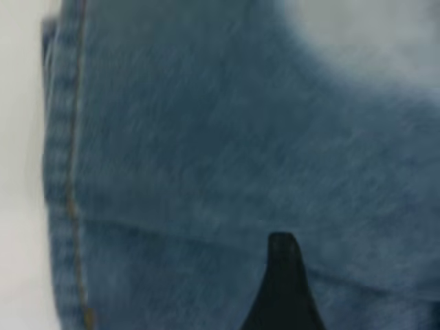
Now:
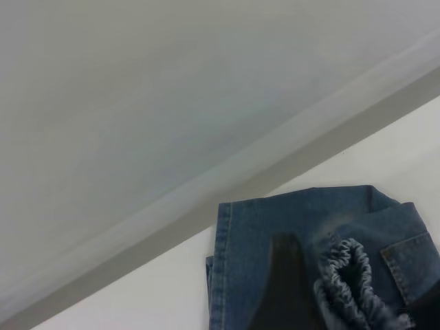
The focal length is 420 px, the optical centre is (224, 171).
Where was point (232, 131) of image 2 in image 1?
out of view
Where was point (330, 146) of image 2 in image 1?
out of view
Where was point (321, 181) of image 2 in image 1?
out of view
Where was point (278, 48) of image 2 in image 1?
out of view
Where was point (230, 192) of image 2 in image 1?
out of view
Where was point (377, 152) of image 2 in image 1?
out of view
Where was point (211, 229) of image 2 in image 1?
out of view
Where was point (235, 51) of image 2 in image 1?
out of view
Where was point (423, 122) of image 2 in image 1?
out of view
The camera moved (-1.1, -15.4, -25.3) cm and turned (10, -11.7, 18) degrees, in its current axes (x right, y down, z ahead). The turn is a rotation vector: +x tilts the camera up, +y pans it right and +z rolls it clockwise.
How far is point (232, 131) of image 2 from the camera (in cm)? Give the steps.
In image 1: out of view, so can't triangulate
Estimated depth ≈ 49.2 cm
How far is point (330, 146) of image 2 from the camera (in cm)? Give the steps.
In image 1: out of view, so can't triangulate
Estimated depth ≈ 58.7 cm
